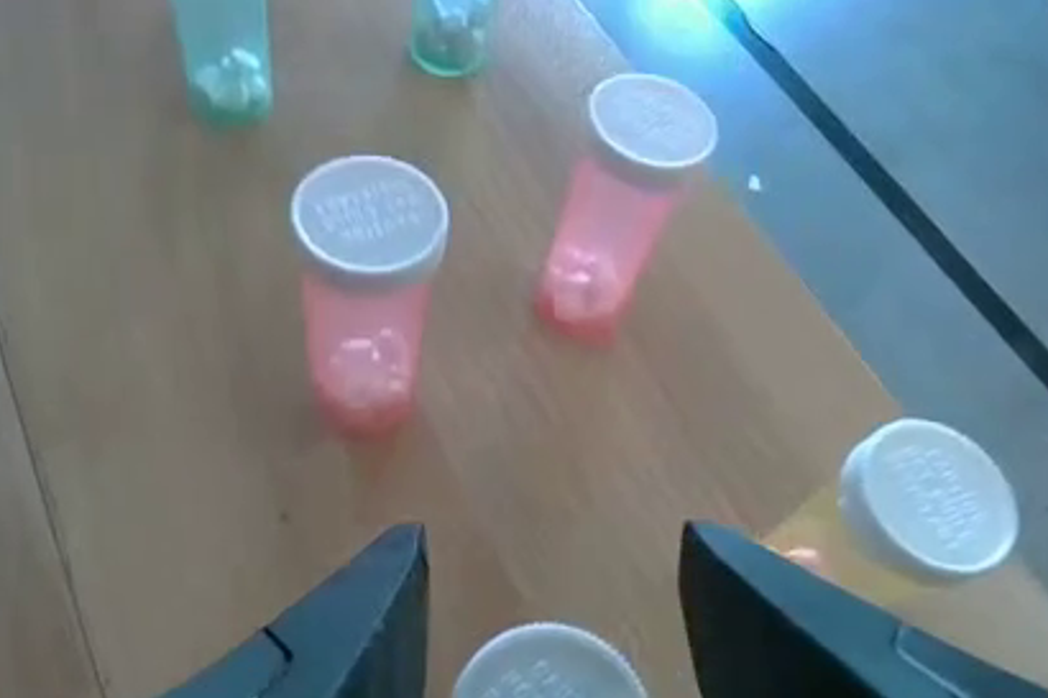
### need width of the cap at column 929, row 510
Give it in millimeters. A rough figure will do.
26

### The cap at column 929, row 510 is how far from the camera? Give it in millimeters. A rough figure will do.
129

